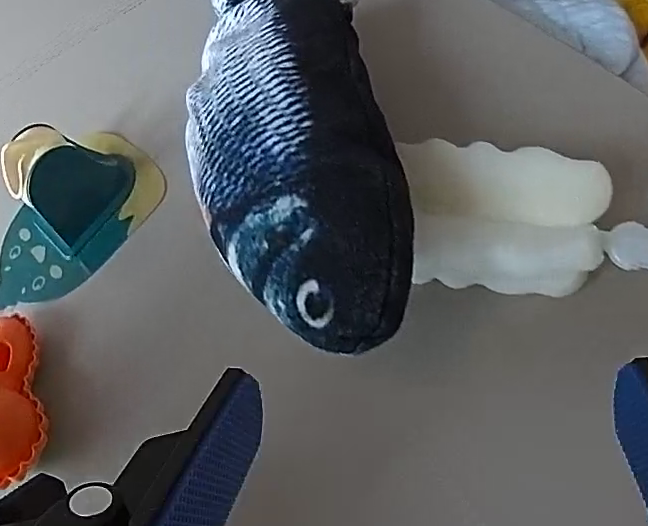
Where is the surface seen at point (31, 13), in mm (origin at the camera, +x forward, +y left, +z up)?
(347, 199, 155)

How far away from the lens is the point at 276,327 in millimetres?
228

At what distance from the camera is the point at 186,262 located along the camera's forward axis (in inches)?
10.03

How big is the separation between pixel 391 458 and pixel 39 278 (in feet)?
0.61

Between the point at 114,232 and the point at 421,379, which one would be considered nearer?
the point at 421,379

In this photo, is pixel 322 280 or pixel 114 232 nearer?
pixel 322 280

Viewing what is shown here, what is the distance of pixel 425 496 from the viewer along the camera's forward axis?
182mm

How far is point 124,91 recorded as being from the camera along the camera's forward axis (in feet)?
1.09

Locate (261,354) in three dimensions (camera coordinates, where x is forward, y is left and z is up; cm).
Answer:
(22.3, 2.3, -3.3)

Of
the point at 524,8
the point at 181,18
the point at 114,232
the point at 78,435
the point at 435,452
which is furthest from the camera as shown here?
the point at 181,18

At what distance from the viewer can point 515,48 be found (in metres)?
0.27

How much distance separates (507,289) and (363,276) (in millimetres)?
69

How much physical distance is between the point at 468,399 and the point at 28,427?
0.16 meters

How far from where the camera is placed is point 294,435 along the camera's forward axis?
20.4 centimetres

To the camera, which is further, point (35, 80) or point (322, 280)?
point (35, 80)

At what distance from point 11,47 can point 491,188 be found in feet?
1.09

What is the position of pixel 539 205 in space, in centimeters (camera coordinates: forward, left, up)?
(18.9, -6.9, 1.8)

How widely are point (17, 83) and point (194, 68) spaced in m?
0.15

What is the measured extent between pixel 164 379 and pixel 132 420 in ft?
0.07

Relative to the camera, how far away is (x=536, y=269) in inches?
7.55

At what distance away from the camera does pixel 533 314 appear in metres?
0.20

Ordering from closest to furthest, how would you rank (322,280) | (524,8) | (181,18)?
(322,280), (524,8), (181,18)

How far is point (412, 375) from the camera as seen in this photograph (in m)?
0.20
